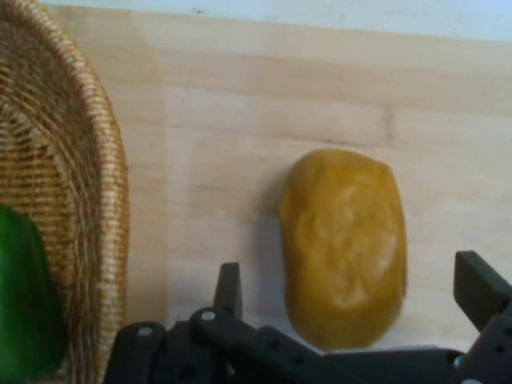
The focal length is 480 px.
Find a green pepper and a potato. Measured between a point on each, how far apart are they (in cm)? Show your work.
Green pepper: pixel (25, 313), depth ≈ 19.6 cm
Potato: pixel (345, 239), depth ≈ 21.2 cm
Offset across the image ≈ 13.4 cm
Depth offset = 21.2 − 19.6 = 1.6 cm
Distance = √(offset across the image² + depth offset²) = √(13.4² + 1.6²) = 13.5 cm
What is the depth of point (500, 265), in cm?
25.3
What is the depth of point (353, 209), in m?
0.216
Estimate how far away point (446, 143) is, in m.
0.268
